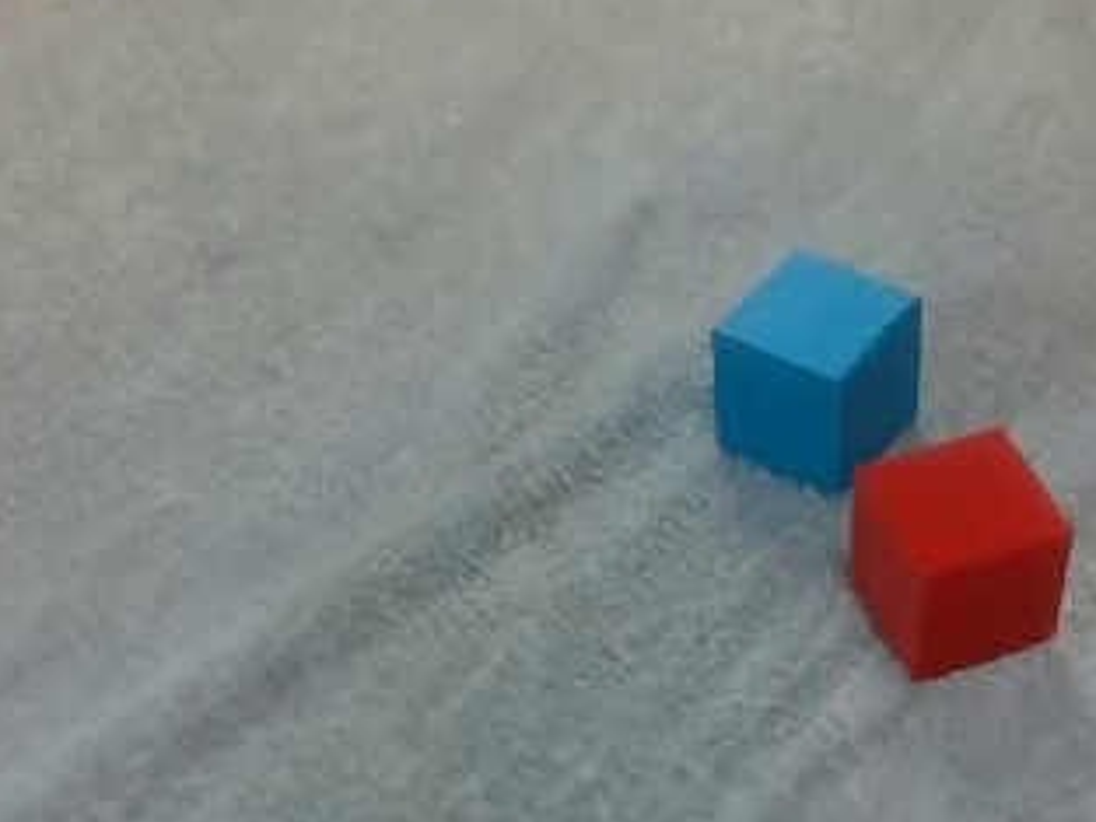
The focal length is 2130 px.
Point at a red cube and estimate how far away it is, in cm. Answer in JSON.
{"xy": [961, 540], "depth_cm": 48.4}
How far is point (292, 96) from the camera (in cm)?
67.1
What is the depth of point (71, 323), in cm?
60.3
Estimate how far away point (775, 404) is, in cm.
53.6
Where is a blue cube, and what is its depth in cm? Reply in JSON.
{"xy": [814, 355], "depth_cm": 52.4}
